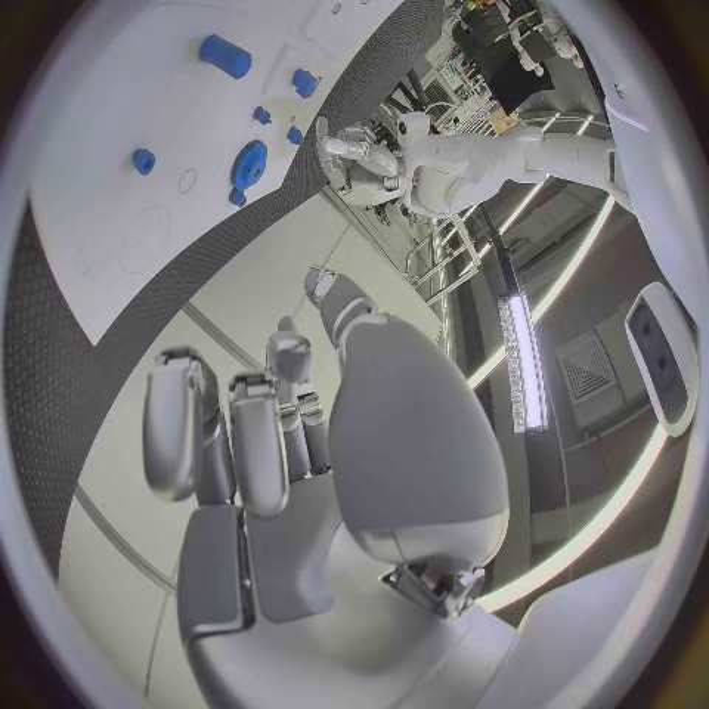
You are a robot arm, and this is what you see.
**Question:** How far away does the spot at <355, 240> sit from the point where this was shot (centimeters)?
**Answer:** 131.1 centimeters

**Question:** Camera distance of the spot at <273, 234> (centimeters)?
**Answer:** 106.2 centimeters

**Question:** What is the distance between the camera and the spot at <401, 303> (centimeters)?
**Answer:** 136.6 centimeters

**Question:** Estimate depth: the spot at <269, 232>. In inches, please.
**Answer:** 40.6 inches

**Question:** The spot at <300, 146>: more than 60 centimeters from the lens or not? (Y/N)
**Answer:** N

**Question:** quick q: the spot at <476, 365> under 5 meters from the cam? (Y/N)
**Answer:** Y

